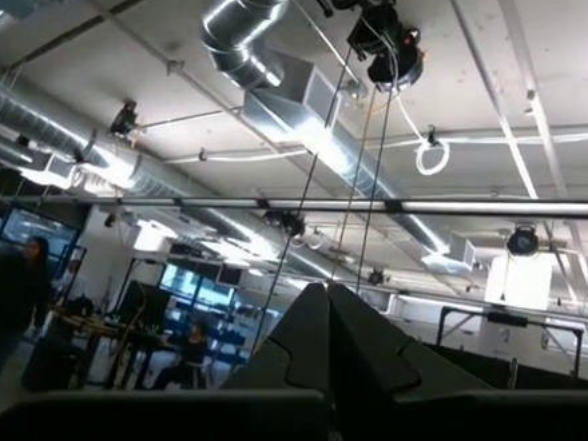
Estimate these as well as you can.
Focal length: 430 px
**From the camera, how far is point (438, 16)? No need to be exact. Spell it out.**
Two hundred forty-three centimetres.

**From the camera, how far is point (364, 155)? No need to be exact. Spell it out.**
Three hundred fifty-eight centimetres.

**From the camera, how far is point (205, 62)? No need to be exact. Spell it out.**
Three hundred forty-one centimetres.

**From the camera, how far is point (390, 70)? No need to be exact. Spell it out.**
Two hundred fifty-seven centimetres.

